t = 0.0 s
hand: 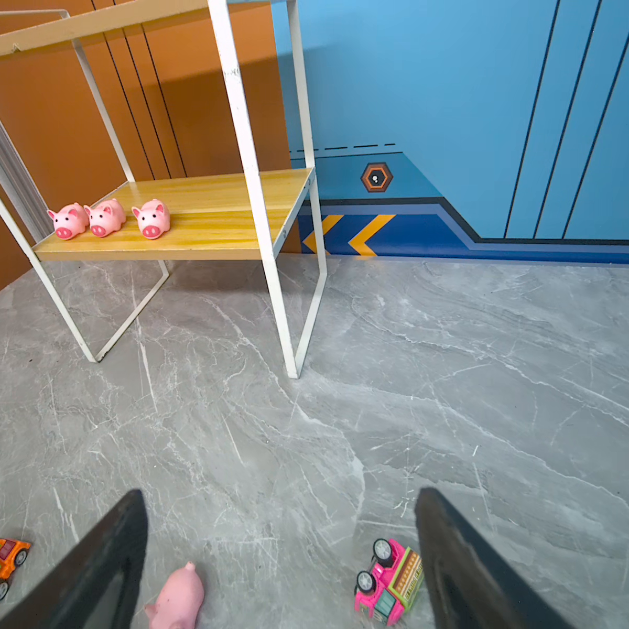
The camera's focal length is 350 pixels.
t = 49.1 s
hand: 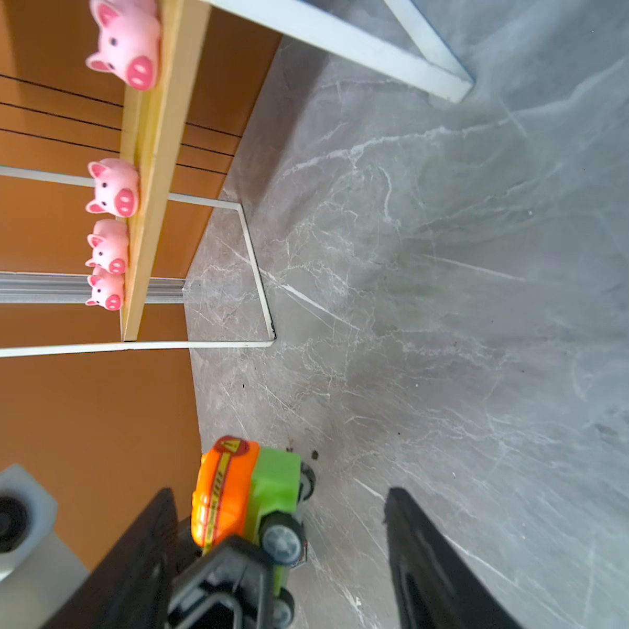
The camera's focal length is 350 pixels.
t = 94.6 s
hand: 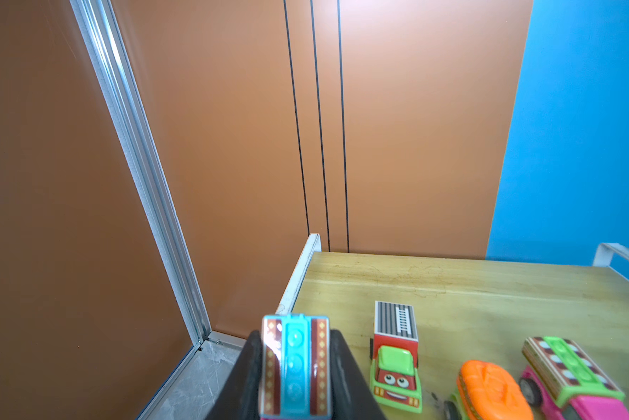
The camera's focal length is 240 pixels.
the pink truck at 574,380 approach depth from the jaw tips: 7 millimetres
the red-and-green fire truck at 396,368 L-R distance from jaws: Right by 62 millimetres
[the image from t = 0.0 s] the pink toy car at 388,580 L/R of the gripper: Right
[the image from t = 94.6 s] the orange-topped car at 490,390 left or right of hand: Right
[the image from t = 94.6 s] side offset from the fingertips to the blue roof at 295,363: Right by 1 millimetre
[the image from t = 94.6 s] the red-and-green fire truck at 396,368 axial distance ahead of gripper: 24 millimetres
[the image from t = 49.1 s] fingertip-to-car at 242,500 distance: 12 millimetres
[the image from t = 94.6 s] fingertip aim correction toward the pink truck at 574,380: Right by 142 millimetres; down by 40 millimetres
